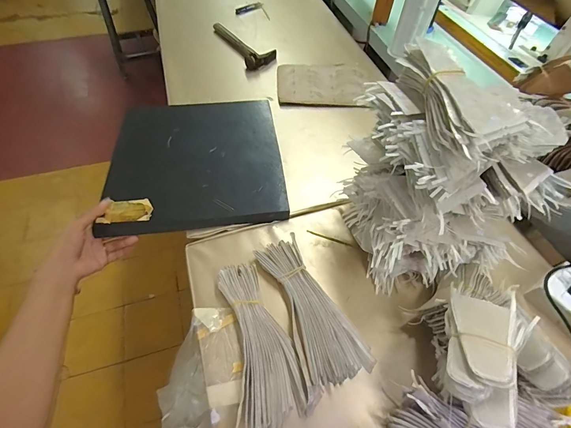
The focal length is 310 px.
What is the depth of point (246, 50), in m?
0.814
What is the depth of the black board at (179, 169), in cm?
56.9
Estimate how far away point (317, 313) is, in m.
0.411
